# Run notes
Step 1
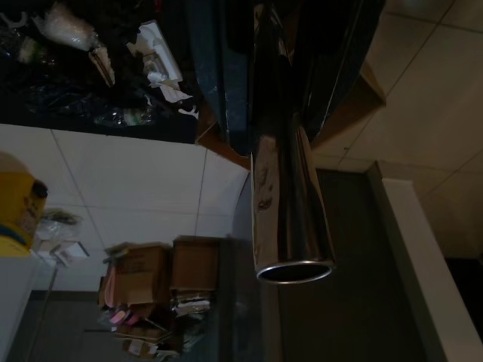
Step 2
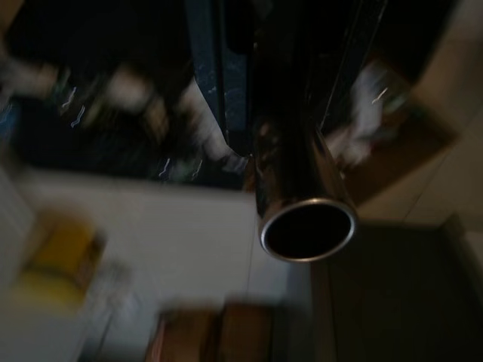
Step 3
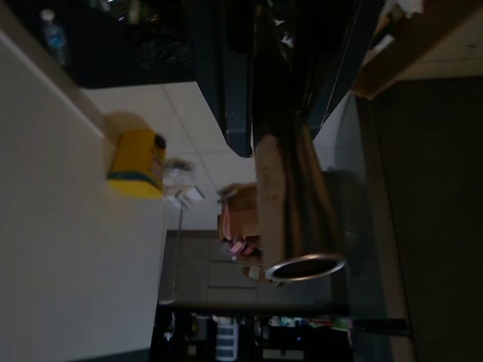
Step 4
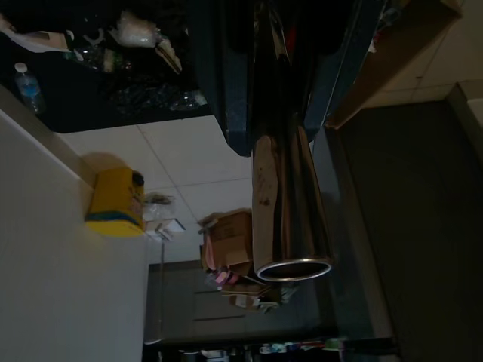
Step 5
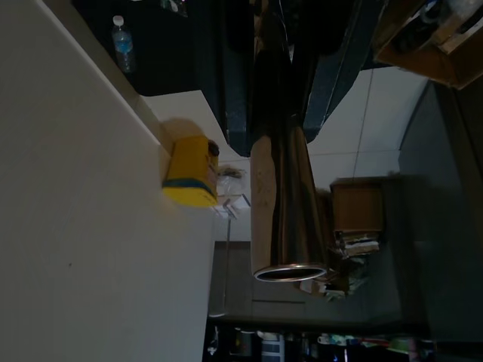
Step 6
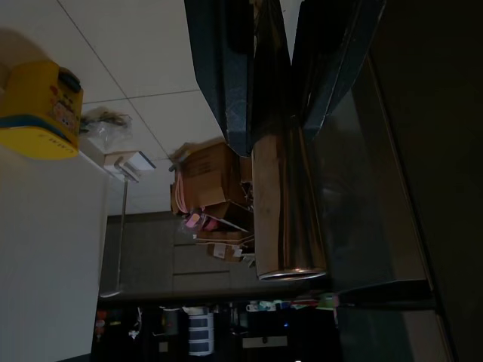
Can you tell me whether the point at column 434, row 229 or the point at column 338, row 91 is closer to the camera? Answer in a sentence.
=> Comparing how far the point at column 434, row 229 and the point at column 338, row 91 are from the camera, the nearer is the point at column 338, row 91.
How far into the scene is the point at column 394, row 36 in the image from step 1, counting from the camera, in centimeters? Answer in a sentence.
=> Seen from the camera, the point at column 394, row 36 in the image from step 1 lies at a depth of 80.7 centimeters.
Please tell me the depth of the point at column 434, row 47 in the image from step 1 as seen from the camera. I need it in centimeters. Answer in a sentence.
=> The point at column 434, row 47 in the image from step 1 is at a depth of 83.1 centimeters.
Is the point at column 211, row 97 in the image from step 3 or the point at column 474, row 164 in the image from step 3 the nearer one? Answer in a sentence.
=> Comparing how far the point at column 211, row 97 in the image from step 3 and the point at column 474, row 164 in the image from step 3 are from the camera, the nearer is the point at column 211, row 97 in the image from step 3.
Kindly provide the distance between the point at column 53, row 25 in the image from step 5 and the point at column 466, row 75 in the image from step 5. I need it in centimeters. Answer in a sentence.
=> The vector from the point at column 53, row 25 in the image from step 5 to the point at column 466, row 75 in the image from step 5 has a length of 114.5 centimeters.
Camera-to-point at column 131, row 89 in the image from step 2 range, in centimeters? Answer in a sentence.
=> The estimated depth of the point at column 131, row 89 in the image from step 2 from the camera is 75.5 centimeters.
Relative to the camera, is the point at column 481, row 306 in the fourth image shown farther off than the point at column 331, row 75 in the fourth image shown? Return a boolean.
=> true
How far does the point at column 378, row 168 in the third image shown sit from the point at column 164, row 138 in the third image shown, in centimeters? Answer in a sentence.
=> The segment joining the point at column 164, row 138 in the third image shown and the point at column 378, row 168 in the third image shown has a length of 100.3 centimeters.
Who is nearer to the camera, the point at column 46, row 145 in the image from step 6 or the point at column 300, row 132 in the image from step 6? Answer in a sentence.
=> Of the two, the point at column 46, row 145 in the image from step 6 and the point at column 300, row 132 in the image from step 6, the one nearest the camera is the point at column 300, row 132 in the image from step 6.
